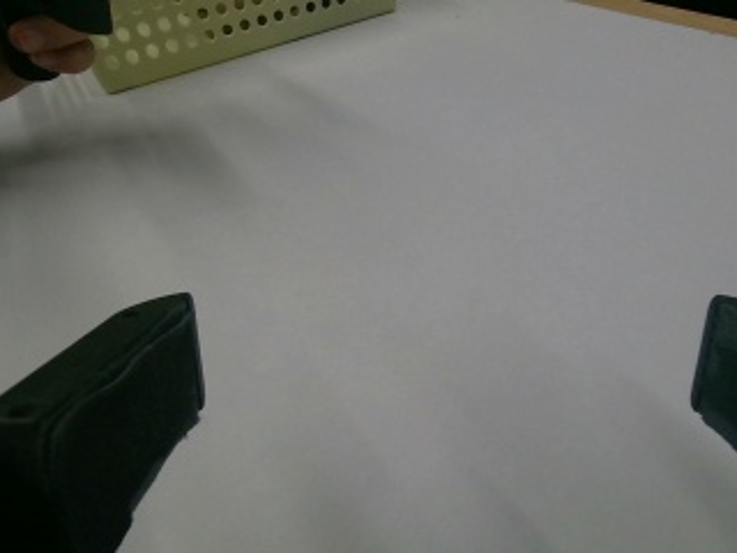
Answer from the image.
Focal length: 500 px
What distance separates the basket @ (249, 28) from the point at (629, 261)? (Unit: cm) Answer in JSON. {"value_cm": 35.7}
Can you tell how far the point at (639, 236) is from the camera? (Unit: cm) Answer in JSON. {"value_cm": 20.1}
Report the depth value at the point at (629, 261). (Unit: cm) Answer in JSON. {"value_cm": 19.2}
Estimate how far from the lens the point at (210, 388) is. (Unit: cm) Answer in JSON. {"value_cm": 17.4}
